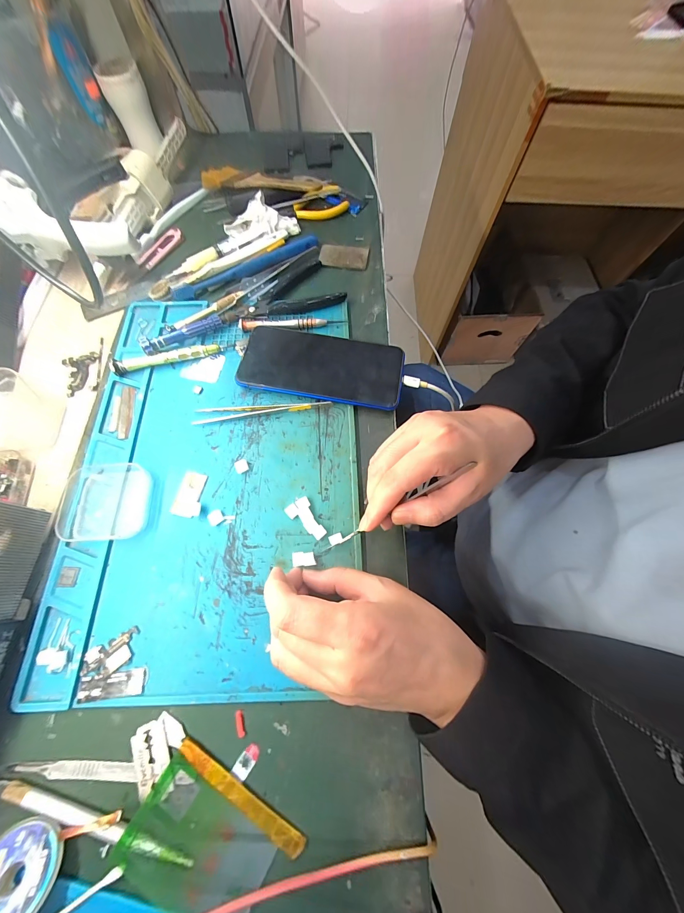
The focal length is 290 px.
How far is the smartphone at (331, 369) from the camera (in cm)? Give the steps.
Edges: (242, 355), (401, 382)
Real span across the line of sight ≈ 16.4 cm
Span in pixels = √((401 − 242)² + (382 − 355)²) = 161 px
Distance from the camera = focal length × real span / span in pixels = 290 × 16.4 / 161 = 29.5 cm
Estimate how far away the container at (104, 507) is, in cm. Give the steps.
Edges: (60, 504), (151, 504)
Real span across the line of sight ≈ 7.7 cm
Span in pixels = 151 − 60 = 91 px
Distance from the camera = focal length × real span / span in pixels = 290 × 7.7 / 91 = 24.5 cm
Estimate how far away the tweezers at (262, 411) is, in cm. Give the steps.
Edges: (191, 422), (329, 402)
Real span across the line of sight ≈ 13.7 cm
Span in pixels = √((329 − 191)² + (422 − 402)²) = 139 px
Distance from the camera = focal length × real span / span in pixels = 290 × 13.7 / 139 = 28.6 cm
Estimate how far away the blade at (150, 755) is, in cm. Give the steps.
Edges: (159, 718), (140, 802)
Real span across the line of sight ≈ 5.8 cm
Span in pixels = √((159 − 140)² + (802 − 718)²) = 86 px
Distance from the camera = focal length × real span / span in pixels = 290 × 5.8 / 86 = 19.6 cm
